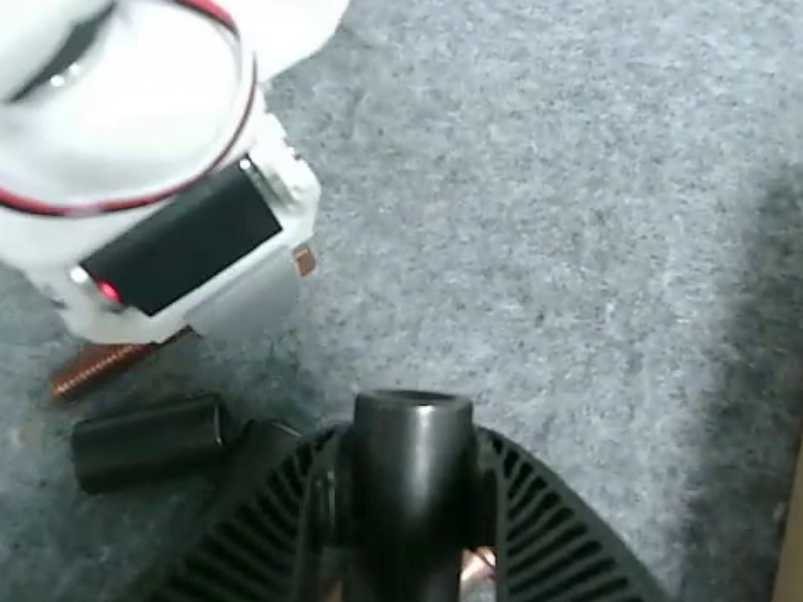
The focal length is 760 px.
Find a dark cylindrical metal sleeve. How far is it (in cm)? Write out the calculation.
Position in the image: (171, 438)
Edges: (143, 408), (158, 479)
Span in pixels = √((158 − 143)² + (479 − 408)²) = 73 px
Actual span ≈ 1.7 cm
Depth = focal length × actual span ÷ span in pixels = 760 × 1.7 ÷ 73 = 17.7 cm
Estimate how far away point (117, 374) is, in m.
0.195
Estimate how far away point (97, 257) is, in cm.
12.4
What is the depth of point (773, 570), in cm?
18.0
